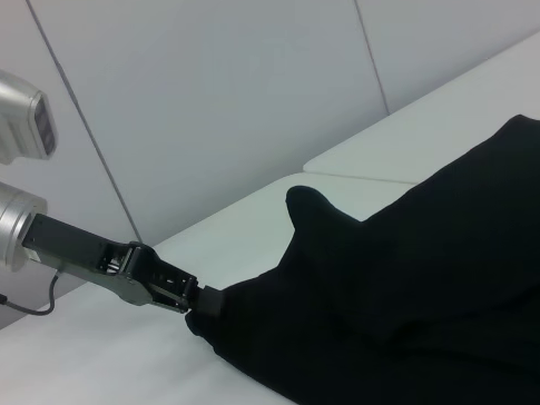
Q: Let me know the depth of the shirt located at 438,318.
A: About 42.8 centimetres
Q: Give me the depth of the pale panelled wall located at 215,73.
A: About 85.0 centimetres
Q: How far does the camera sit from point 195,5?
A: About 82.5 centimetres
Q: Kindly provide the distance between the pale panelled wall located at 215,73 and the shirt located at 438,318.
A: About 51.4 centimetres
Q: Could you estimate how far point 9,197 is from the camera?
A: About 44.1 centimetres
